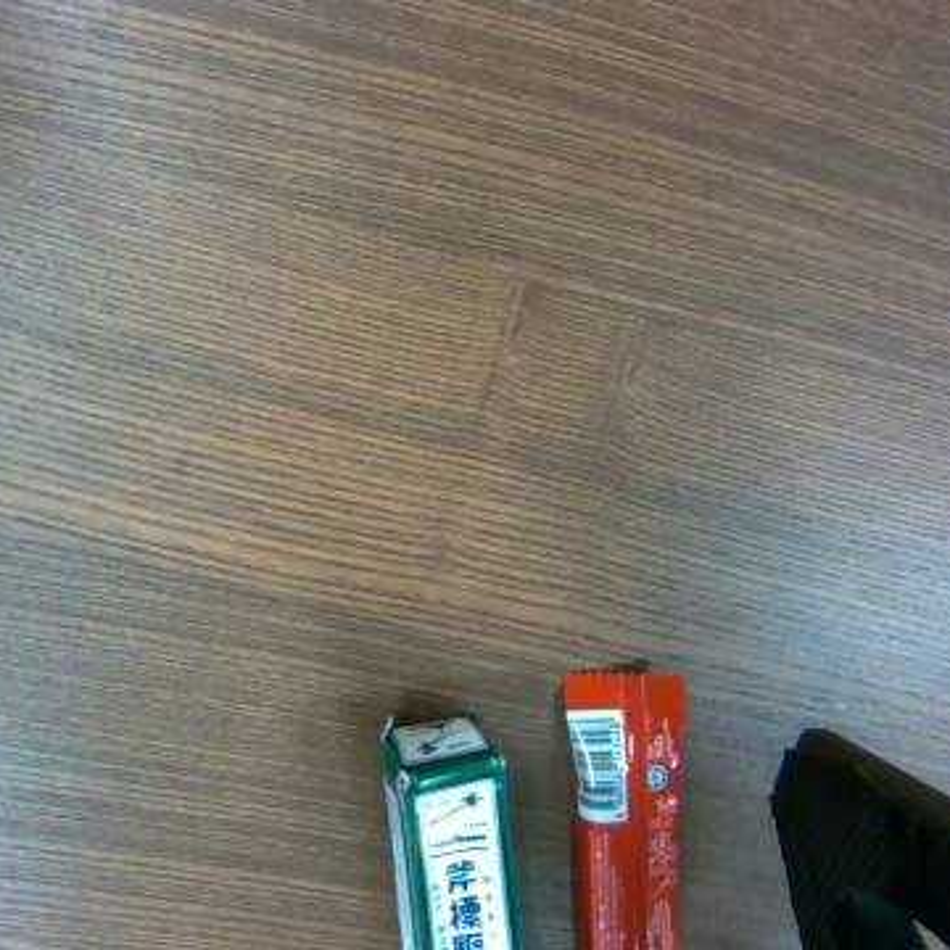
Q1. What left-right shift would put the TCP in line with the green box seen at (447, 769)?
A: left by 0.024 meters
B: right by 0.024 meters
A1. B

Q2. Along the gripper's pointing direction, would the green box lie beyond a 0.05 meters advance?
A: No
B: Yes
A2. B

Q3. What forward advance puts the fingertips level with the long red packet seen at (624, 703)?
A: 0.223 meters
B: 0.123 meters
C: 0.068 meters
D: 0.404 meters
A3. B

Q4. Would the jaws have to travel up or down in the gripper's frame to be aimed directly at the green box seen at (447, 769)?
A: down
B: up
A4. A

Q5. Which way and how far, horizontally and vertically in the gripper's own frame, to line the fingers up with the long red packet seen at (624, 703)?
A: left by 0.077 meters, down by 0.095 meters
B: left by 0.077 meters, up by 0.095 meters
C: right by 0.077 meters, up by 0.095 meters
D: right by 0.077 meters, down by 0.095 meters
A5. D

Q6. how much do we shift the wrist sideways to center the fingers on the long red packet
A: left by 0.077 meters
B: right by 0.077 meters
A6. B

